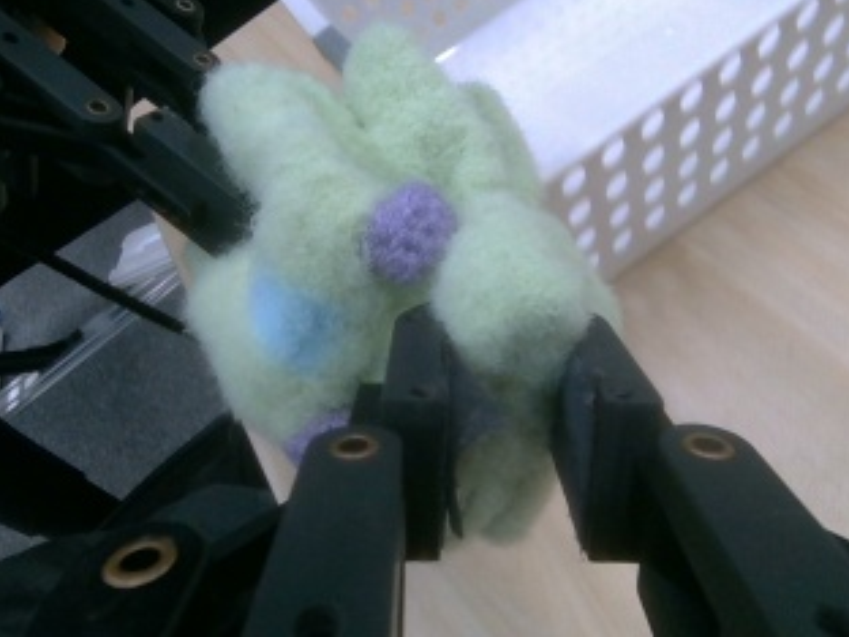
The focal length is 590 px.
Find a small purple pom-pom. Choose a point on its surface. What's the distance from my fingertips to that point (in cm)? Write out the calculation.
Where the fingertips would meet: at (486, 344), depth ≈ 11.2 cm
Small purple pom-pom: at (409, 232), depth ≈ 8.7 cm
Ahead = object depth - fingertip depth = 8.7 - 11.2 = -2.5 cm
Right of the fingertips ≈ -1.3 cm
Down from the fingertips ≈ -1.8 cm
Distance = √(ahead² + right² + down²) = √((-2.5)² + (-1.3)² + (-1.8)²) = 3.3 cm
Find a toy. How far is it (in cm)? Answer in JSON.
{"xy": [387, 170], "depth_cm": 9.7}
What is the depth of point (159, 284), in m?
1.368
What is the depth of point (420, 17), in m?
0.334
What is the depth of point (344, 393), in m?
0.096
